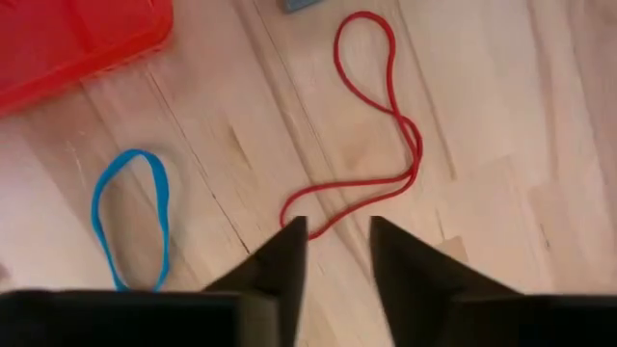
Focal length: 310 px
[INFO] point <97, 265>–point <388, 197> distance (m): 0.153
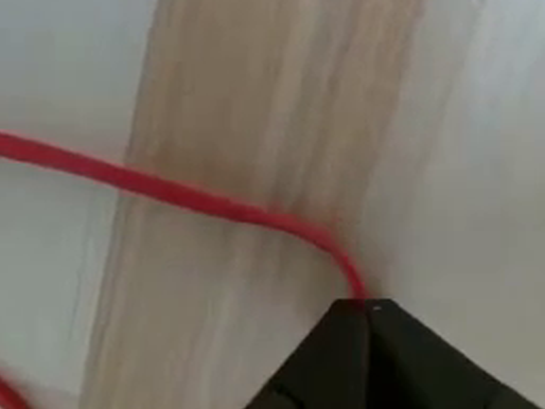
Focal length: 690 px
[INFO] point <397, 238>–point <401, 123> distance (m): 0.018
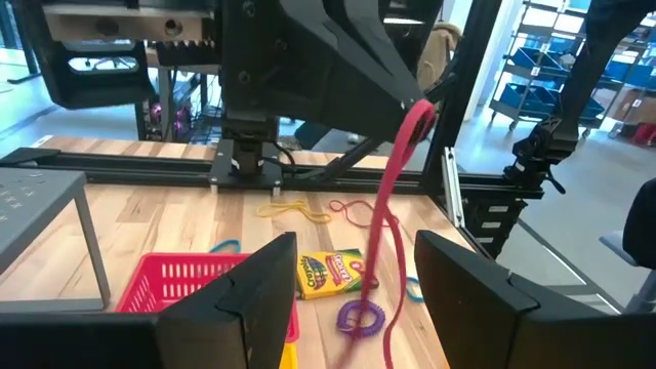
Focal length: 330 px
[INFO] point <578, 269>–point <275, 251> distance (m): 2.437
